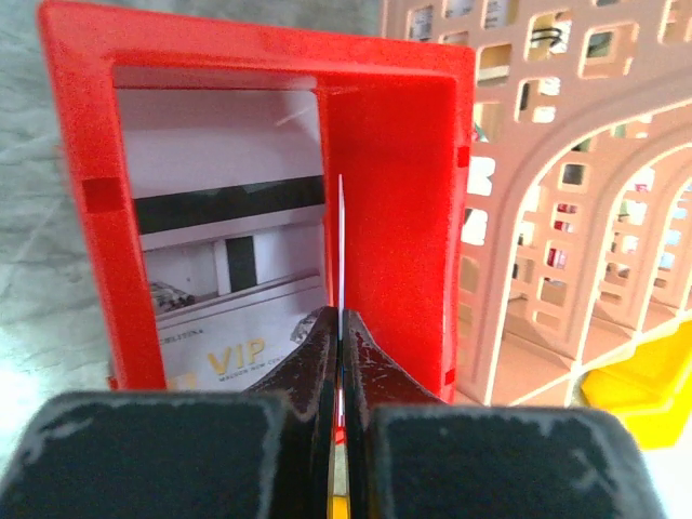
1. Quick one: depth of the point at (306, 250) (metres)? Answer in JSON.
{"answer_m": 0.199}
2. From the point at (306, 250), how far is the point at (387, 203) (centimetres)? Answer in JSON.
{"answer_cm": 4.7}
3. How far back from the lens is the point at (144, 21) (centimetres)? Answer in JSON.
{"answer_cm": 8.3}
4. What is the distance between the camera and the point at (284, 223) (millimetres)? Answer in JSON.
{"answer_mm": 185}
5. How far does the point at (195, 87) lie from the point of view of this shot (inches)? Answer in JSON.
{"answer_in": 5.7}
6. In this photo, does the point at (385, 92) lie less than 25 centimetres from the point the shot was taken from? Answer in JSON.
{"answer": true}
